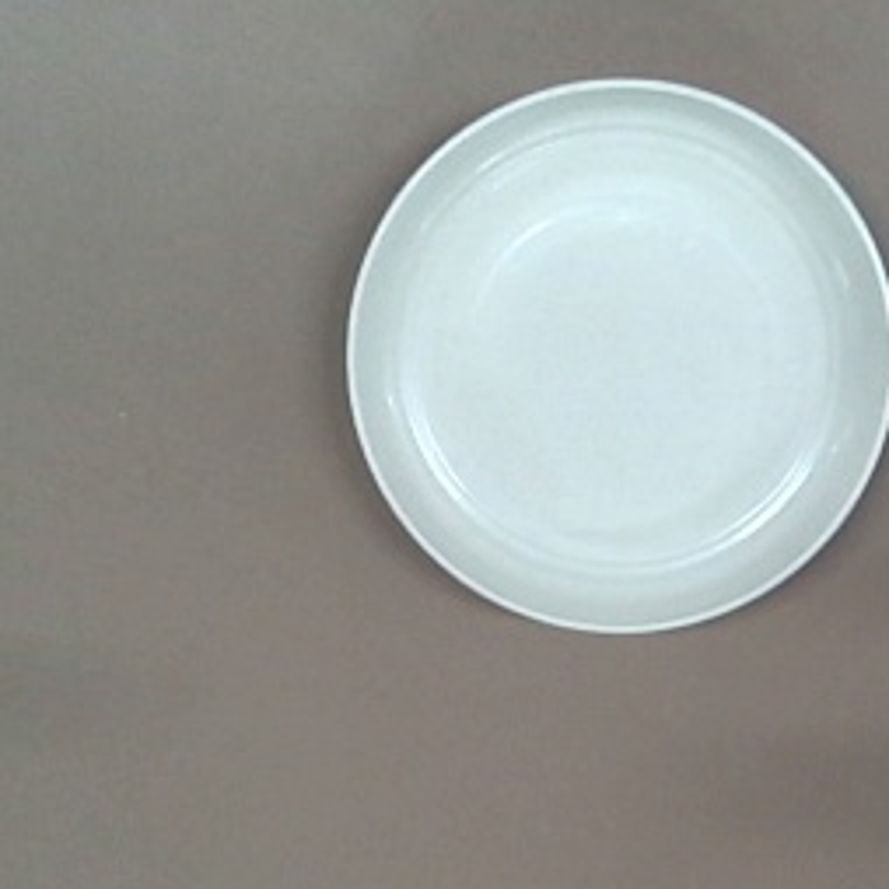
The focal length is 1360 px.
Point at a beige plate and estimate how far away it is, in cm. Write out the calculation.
Location: (624, 351)
Opposite edges: (621, 82), (621, 631)
Apparent size = 631 - 82 = 549 px
True size: about 19.8 cm
Distance from the camera = focal length * true size / apparent size = 1360 * 19.8 / 549 = 49.0 cm
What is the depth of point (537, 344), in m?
0.504
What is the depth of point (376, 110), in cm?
48.5
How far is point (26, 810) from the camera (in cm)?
56.0
